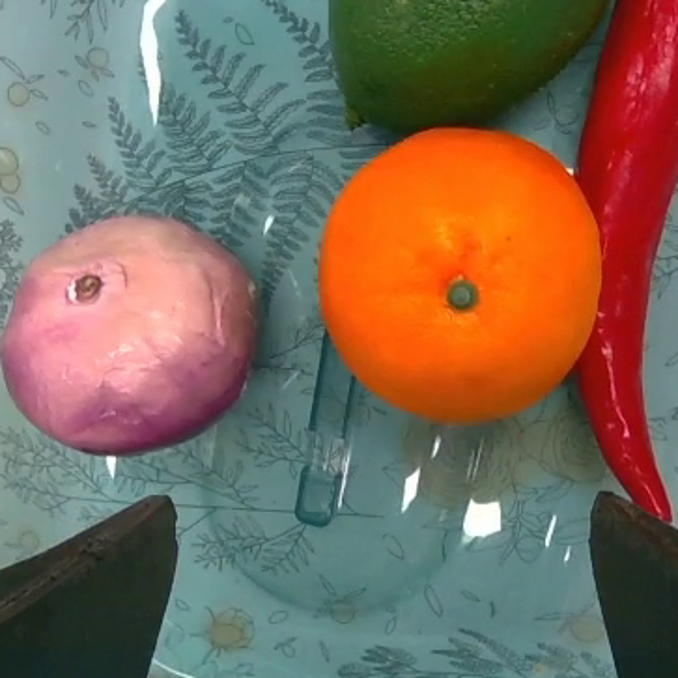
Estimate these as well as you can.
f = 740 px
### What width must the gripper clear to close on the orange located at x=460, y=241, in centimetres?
~6.8 cm.

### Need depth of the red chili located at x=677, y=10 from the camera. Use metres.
~0.180 m.

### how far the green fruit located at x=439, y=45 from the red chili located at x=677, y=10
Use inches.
~2.4 in.

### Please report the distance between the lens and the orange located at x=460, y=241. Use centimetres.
~16.4 cm.

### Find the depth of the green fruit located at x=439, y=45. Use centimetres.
~17.5 cm.

